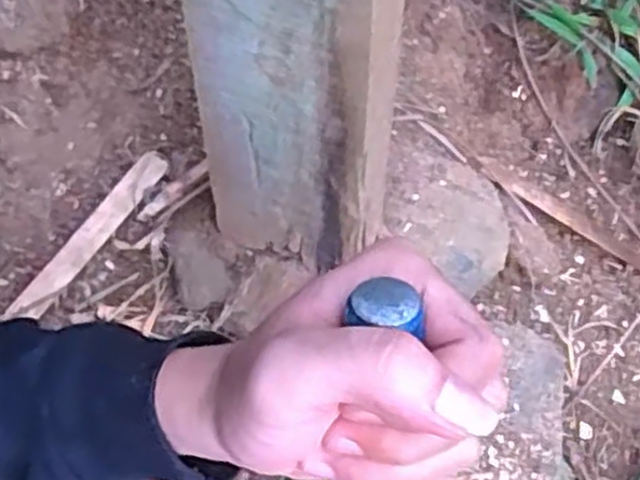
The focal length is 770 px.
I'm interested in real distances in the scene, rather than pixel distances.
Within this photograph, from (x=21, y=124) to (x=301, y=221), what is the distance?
0.24 m

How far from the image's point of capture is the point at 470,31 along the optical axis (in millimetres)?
679

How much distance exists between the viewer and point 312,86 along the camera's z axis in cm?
38.4

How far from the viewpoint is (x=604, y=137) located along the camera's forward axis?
0.72 metres

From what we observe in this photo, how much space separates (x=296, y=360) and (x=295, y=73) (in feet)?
0.67

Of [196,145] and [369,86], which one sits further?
[196,145]

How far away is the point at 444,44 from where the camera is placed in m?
0.65

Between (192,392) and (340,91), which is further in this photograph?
(340,91)

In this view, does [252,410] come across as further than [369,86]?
No

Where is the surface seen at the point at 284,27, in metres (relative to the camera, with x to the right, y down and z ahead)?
(-0.015, -0.098, 0.364)

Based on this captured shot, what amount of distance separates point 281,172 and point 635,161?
1.394 ft

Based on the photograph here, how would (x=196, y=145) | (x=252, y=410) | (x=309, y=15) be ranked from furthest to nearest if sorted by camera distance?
(x=196, y=145) → (x=309, y=15) → (x=252, y=410)

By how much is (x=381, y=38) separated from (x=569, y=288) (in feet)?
1.20

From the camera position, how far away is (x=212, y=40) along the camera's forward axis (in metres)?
0.39

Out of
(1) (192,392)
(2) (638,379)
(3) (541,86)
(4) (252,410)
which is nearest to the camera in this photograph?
(4) (252,410)

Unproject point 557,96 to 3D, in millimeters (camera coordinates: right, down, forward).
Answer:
(220, -134, 698)

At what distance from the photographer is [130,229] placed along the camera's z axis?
55.9 cm

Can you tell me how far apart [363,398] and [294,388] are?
19 millimetres

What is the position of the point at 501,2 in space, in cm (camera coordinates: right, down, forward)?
(16.2, -21.3, 68.1)

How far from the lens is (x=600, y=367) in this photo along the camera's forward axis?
0.61 metres

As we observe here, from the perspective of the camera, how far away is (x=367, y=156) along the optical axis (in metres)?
0.41

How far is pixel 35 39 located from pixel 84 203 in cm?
12.5

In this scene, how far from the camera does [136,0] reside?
0.61 m
